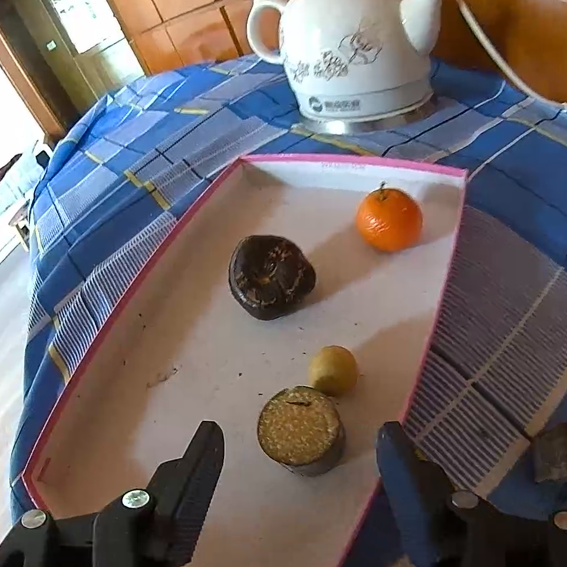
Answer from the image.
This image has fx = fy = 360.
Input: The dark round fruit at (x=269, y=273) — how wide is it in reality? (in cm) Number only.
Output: 5.0
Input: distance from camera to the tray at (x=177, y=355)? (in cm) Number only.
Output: 21.8
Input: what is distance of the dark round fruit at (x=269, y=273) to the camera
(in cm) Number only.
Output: 19.8
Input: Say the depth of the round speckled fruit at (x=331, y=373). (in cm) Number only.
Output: 16.3
